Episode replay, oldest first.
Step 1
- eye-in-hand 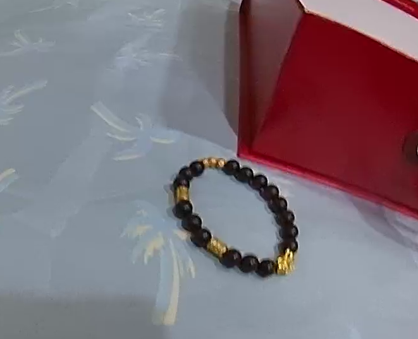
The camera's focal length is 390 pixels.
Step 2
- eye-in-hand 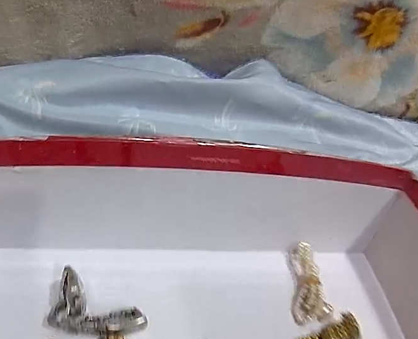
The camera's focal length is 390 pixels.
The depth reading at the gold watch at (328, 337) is 233 mm.
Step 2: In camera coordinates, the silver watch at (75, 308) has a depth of 207 mm.
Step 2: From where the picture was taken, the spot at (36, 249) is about 248 mm away.
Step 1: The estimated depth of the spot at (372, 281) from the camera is 182 mm.
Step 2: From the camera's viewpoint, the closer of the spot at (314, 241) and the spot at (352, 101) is the spot at (314, 241).
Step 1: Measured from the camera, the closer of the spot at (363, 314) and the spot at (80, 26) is the spot at (363, 314).
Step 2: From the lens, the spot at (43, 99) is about 340 mm away.
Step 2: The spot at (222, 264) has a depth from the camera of 277 mm.
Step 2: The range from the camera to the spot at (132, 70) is 360 mm.
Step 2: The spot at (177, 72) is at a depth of 382 mm.
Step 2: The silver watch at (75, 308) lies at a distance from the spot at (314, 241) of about 190 mm.
